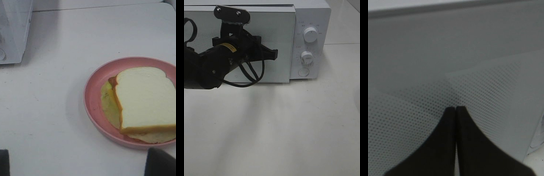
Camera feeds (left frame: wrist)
The separation between the fingertips and the sandwich at column 150, row 106 measures 0.290 m.
